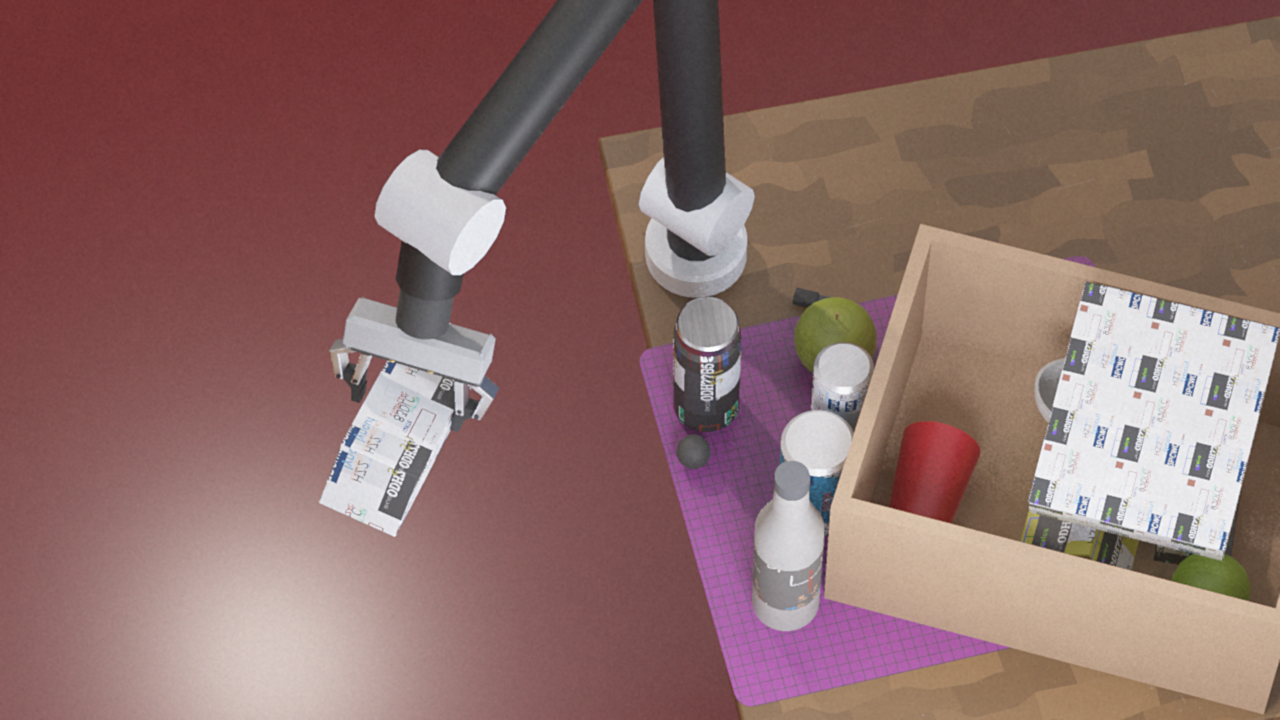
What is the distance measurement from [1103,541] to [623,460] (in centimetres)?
103.8

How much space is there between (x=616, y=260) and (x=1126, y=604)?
1.284 m

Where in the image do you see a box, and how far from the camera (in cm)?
[391,447], 338.8 cm

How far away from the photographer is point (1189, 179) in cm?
389.1

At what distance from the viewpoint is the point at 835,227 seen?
3866 millimetres

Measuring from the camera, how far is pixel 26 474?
4.535 m

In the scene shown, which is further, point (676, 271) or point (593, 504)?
point (593, 504)

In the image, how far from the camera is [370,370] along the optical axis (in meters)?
4.600

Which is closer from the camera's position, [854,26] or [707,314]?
[707,314]

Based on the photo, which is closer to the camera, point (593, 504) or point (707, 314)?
point (707, 314)

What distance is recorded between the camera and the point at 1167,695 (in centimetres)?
361.7

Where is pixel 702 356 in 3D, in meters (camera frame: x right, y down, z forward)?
(0.055, -0.003, 3.635)

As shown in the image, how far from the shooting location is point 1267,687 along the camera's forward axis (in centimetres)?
356.2

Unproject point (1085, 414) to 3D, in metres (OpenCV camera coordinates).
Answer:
(0.383, 0.047, 3.536)

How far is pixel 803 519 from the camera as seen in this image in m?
3.507

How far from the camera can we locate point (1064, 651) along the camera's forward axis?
361.7cm

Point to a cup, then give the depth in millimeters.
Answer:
(933, 470), 3651 millimeters

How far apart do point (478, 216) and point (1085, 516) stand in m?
0.607

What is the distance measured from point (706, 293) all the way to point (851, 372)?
0.780 ft
